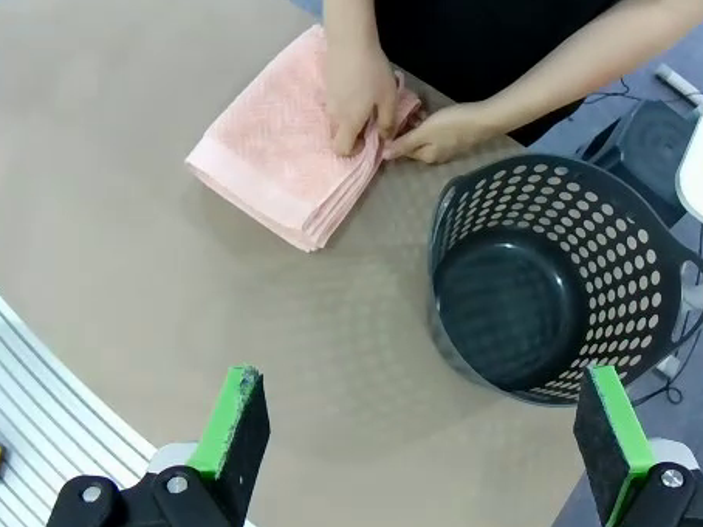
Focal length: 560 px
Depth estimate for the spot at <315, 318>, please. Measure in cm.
I'd say 67.0 centimeters.
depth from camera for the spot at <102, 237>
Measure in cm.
I'd estimate 68.9 centimeters.
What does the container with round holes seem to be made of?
plastic
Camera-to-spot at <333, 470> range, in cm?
Close to 62.5 centimeters.
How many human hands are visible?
two hands
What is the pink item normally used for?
drying things
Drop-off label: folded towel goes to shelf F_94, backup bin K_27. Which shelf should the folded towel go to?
shelf F_94
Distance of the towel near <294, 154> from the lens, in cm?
Maybe 65.9 centimeters.
